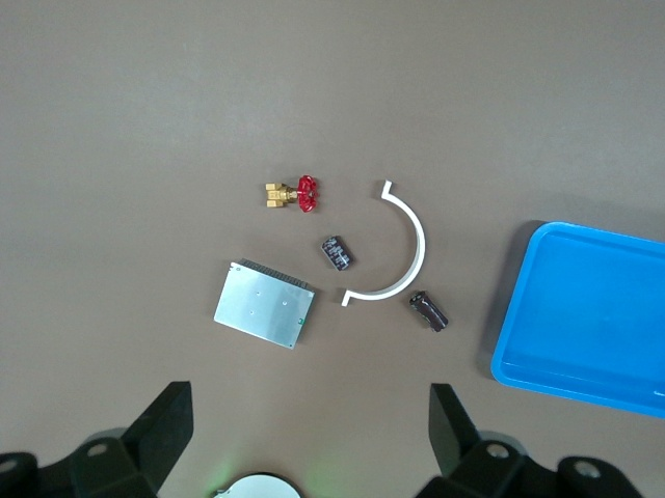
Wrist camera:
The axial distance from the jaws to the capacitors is 17 in.
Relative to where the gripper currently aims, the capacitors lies 0 in right and 1 in up.
